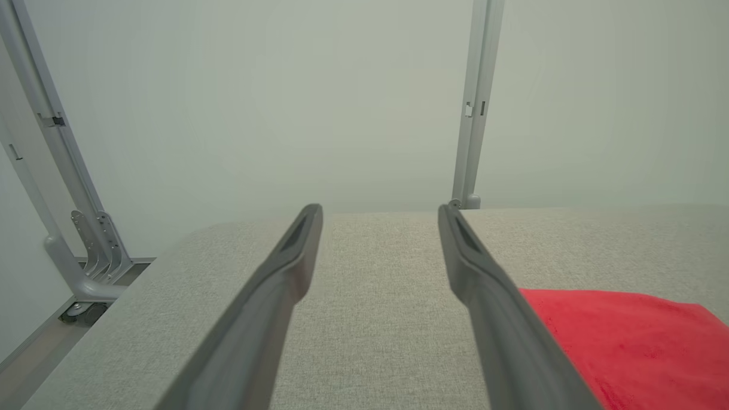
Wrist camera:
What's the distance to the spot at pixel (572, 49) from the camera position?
Maybe 65.8 centimetres.
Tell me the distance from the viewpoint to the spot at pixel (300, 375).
I'd say 25.1 centimetres.
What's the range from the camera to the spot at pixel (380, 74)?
Estimated at 67.3 centimetres.
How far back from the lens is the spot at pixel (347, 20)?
That's 62.2 centimetres.
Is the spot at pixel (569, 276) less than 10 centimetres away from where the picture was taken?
No
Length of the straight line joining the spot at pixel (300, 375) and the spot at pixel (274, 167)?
The distance is about 60.0 centimetres.
